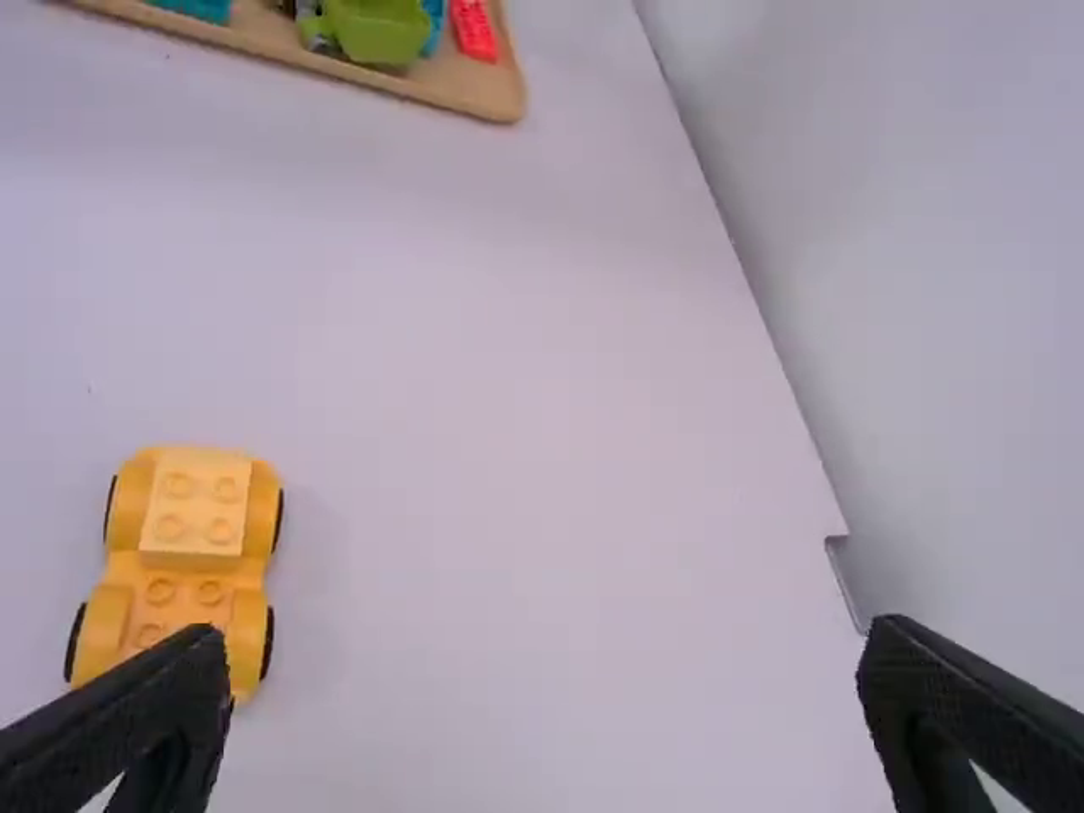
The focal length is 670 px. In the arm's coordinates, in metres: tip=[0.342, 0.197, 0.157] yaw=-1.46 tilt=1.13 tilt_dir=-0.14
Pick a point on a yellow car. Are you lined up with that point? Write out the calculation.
Yellow car: pixel (193, 515)
Where the gripper would land if lowered vertically: (302, 789)
Error right in the picture ~ -0.061 m
Error up in the picture ~ 0.078 m
Picture right, in the arm's axes = (cos(yaw), sin(yaw)) = (cos(-1.46), sin(-1.46)) = (0.111, -0.994)
Picture up, in the arm's axes = (-sin(yaw), cos(yaw)) = (0.994, 0.111)
Move = error right * picture right + error up * picture up = -0.061 * (0.111, -0.994) + 0.078 * (0.994, 0.111) = (0.071, 0.069) m
New position = tip + move = (0.342, 0.197) + (0.071, 0.069) = (0.413, 0.266) m
Distance to move = sqrt(0.071**2 + 0.069**2) = 0.099 m
Lined up (within 0.02 m)? 0.099 >= 0.02, so no
